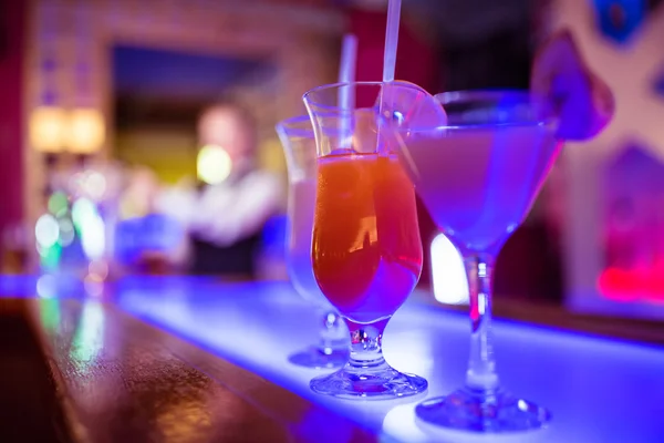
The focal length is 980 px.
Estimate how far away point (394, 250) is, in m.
0.56
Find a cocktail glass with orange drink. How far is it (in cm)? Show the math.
Pixel: (362, 233)
Opposite edges: (353, 84), (373, 397)
Size in pixels = √((373 - 353)² + (397 - 84)²) = 314 px
Physical size ≈ 17.9 cm
Distance from the camera = focal length · physical size / size in pixels = 980 · 17.9 / 314 = 55.9 cm
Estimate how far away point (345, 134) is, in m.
0.58
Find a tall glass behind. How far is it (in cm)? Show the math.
Pixel: (301, 244)
Opposite edges: (292, 120), (323, 366)
Size in pixels = √((323 - 292)² + (366 - 120)²) = 248 px
Physical size ≈ 17.0 cm
Distance from the camera = focal length · physical size / size in pixels = 980 · 17.0 / 248 = 67.2 cm
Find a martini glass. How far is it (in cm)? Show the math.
Pixel: (480, 220)
Opposite edges: (480, 94), (480, 430)
Size in pixels = 430 - 94 = 336 px
Physical size ≈ 17.1 cm
Distance from the camera = focal length · physical size / size in pixels = 980 · 17.1 / 336 = 49.9 cm
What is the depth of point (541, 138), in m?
0.49
